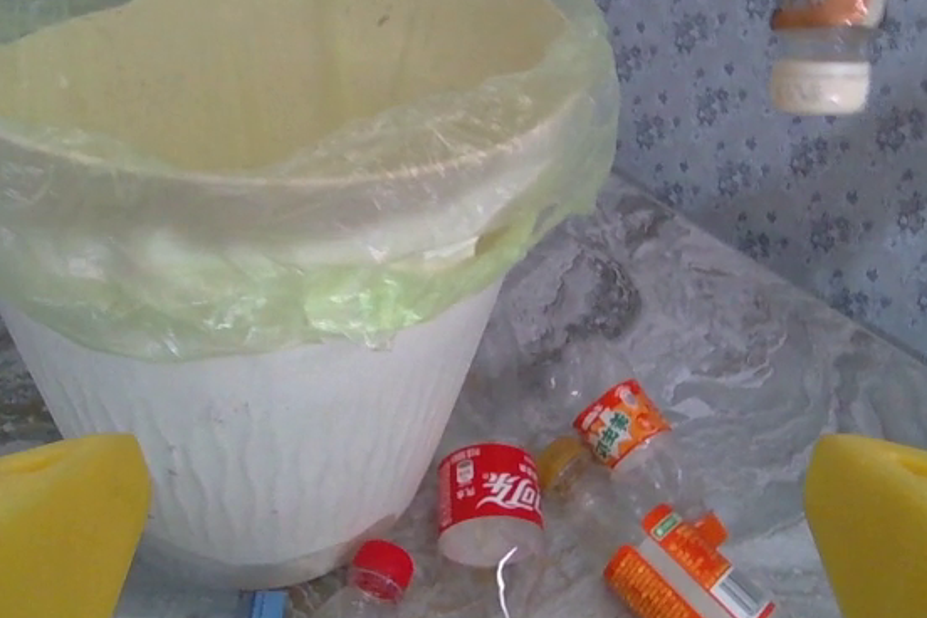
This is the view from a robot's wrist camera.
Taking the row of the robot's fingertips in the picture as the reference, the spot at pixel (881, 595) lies below it.
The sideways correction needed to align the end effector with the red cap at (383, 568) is 46 mm to the left.
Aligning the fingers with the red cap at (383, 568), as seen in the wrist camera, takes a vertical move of 239 mm down.
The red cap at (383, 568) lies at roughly 344 mm from the camera.
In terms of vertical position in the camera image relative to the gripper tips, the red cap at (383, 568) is further down.
